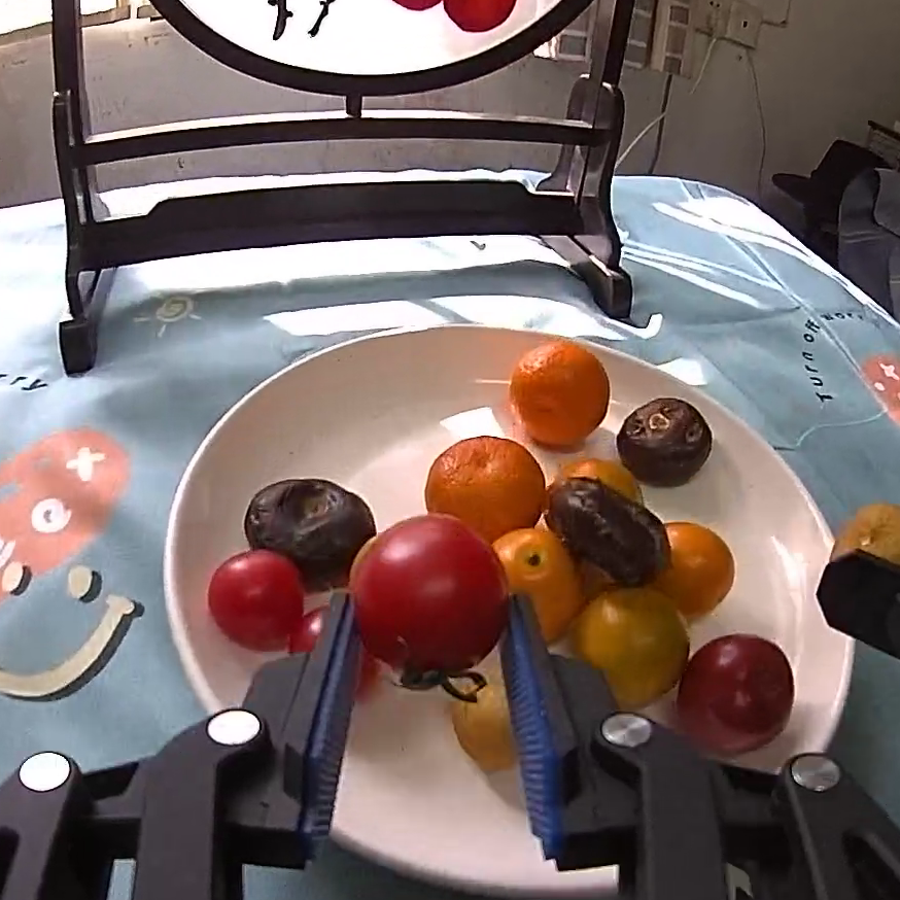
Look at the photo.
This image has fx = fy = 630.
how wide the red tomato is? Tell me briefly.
Close to 2.8 cm.
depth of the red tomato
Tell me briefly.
10.9 cm.
